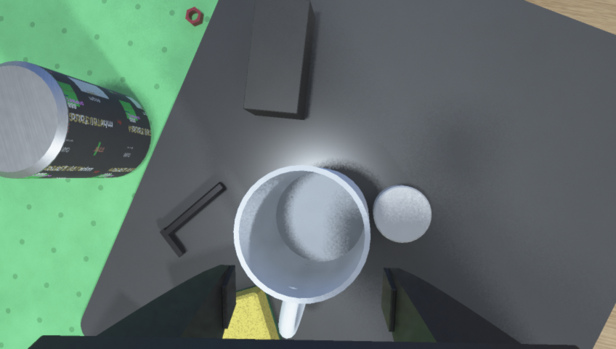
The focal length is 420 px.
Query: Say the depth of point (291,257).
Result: roughly 32.5 cm
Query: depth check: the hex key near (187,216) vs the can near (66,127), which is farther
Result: the hex key
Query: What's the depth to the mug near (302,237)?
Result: roughly 34.1 cm
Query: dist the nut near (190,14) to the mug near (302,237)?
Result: roughly 21.0 cm
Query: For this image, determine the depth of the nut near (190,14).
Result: roughly 35.7 cm
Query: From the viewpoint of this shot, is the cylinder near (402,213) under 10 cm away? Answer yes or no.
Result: no
